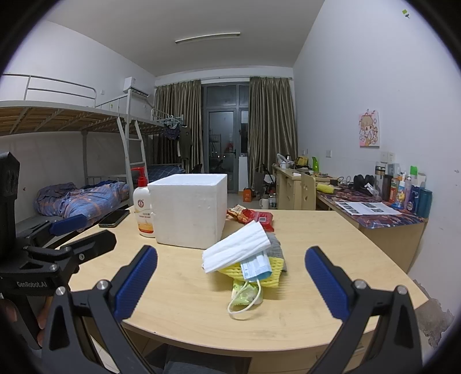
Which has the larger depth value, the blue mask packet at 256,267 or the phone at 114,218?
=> The phone
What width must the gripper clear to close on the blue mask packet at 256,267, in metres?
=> 0.046 metres
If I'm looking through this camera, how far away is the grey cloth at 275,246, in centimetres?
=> 33.4 centimetres
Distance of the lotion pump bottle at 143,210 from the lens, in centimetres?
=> 44.0 centimetres
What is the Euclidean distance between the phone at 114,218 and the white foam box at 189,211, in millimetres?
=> 373 millimetres
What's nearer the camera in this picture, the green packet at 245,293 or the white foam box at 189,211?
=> The green packet
